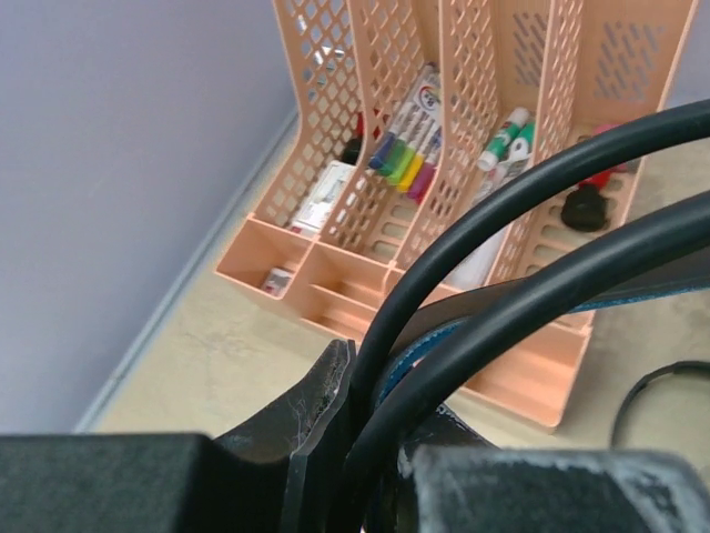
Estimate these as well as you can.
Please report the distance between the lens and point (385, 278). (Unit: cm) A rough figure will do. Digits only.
40
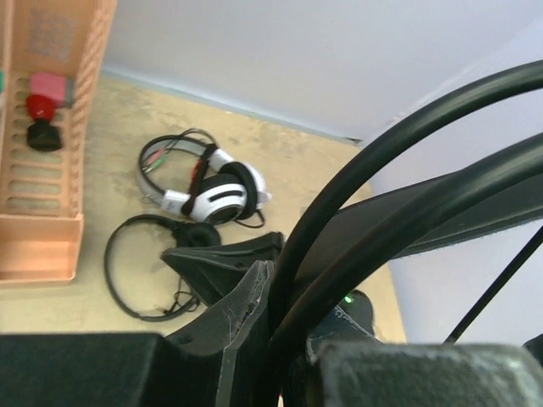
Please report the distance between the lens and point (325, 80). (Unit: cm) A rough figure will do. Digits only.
77
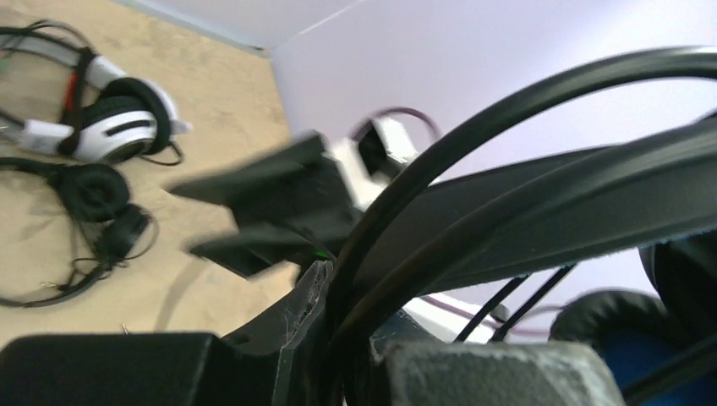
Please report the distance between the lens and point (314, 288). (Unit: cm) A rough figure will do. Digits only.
11
